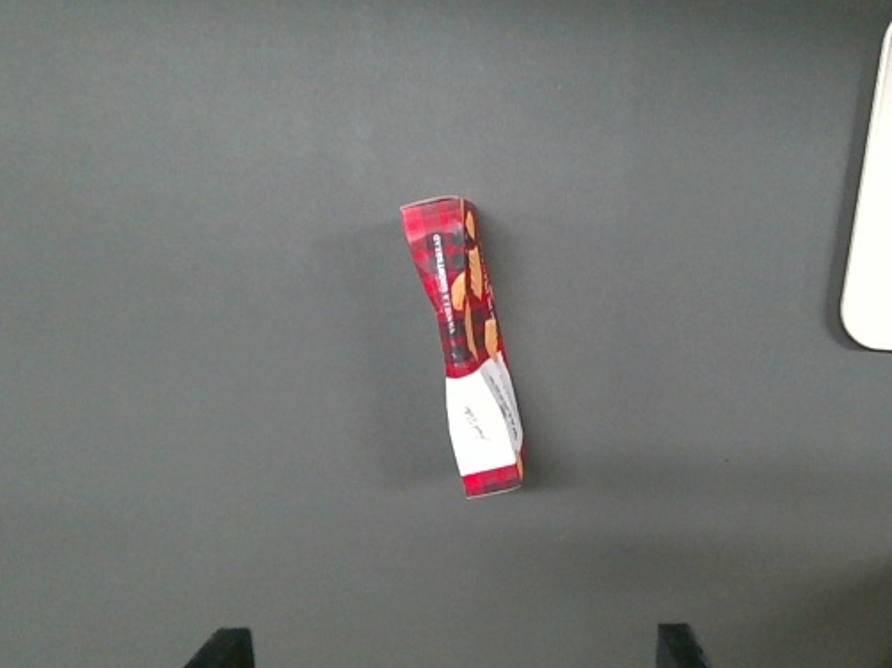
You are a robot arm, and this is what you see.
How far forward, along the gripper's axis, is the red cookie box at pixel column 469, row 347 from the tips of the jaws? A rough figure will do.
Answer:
13 inches along the approach axis.
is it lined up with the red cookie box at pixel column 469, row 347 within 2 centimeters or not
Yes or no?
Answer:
No.
